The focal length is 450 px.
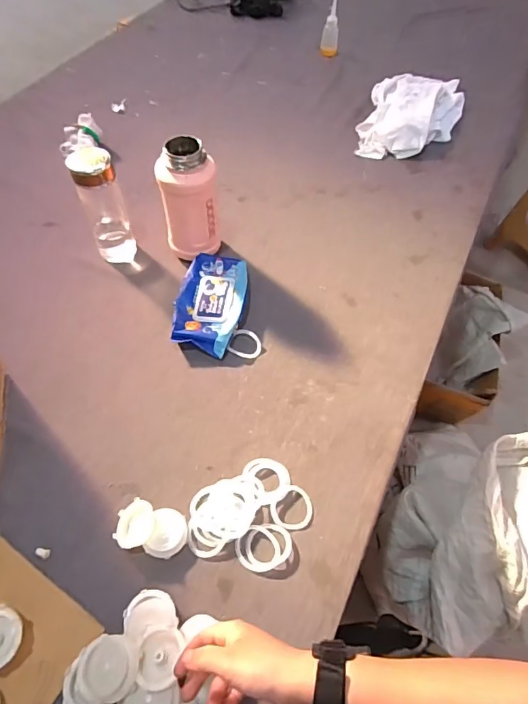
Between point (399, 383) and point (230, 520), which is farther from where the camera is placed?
point (399, 383)

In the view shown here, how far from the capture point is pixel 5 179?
102.3cm

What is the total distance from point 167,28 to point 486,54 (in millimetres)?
1033

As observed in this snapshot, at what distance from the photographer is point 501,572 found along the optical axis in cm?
74.7

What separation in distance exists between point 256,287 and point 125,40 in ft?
3.591

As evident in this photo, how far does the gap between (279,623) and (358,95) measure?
1.273 m

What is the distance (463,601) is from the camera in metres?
0.766

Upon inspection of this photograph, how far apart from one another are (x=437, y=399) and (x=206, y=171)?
37.41 inches

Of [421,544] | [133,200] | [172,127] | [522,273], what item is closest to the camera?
[421,544]

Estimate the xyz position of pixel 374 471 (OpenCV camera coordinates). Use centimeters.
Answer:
(16.1, 17.5, 65.0)

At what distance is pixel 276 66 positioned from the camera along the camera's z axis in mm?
1321

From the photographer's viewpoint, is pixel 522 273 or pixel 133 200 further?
pixel 522 273

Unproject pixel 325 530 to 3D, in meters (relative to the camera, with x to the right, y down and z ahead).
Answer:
(0.083, 0.242, 0.602)

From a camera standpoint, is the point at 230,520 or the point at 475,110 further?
the point at 475,110

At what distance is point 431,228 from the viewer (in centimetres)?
95.2

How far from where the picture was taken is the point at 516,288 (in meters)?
1.962

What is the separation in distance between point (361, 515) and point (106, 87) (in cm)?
123.8

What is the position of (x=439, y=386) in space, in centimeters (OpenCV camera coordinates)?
(50.9, 10.1, 129.2)

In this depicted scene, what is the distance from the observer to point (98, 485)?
2.054 ft

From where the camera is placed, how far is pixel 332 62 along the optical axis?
1.321 metres

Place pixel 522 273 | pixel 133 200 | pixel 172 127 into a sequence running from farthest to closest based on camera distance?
pixel 522 273
pixel 172 127
pixel 133 200

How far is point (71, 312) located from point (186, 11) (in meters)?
1.301

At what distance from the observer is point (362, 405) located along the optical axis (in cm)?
71.2
